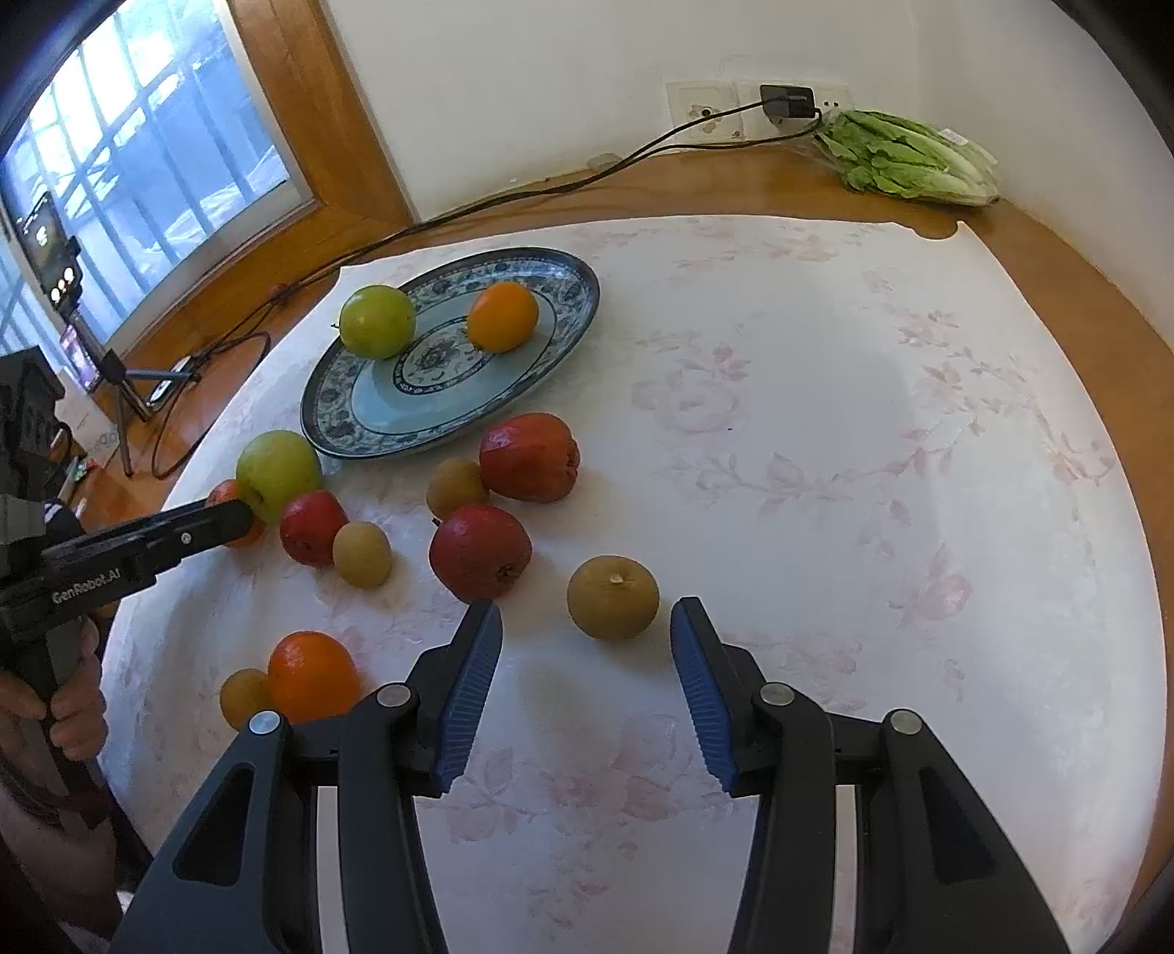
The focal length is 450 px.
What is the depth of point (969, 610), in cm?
10.3
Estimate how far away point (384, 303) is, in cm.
22.0
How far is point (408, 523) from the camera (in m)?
0.172
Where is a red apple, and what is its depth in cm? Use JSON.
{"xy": [312, 518], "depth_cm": 15.4}
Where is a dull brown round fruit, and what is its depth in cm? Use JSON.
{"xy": [613, 597], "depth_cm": 11.8}
